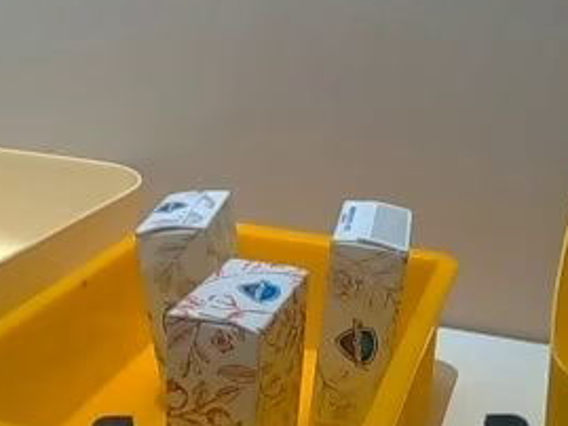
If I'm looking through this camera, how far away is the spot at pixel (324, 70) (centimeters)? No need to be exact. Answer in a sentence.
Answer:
The distance from the camera to the spot at pixel (324, 70) is 51 cm.
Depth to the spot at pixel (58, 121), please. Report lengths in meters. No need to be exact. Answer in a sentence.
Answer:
Looking through the camera, the spot at pixel (58, 121) is about 0.59 m away.
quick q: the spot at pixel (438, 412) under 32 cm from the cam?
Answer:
No.
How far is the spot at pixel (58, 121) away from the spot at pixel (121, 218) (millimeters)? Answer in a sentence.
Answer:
From the spot at pixel (58, 121) to the spot at pixel (121, 218) it is 118 mm.
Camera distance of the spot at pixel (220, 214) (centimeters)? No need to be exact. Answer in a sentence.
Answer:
The range from the camera to the spot at pixel (220, 214) is 40 cm.
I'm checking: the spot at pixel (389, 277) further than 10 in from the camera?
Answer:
Yes.
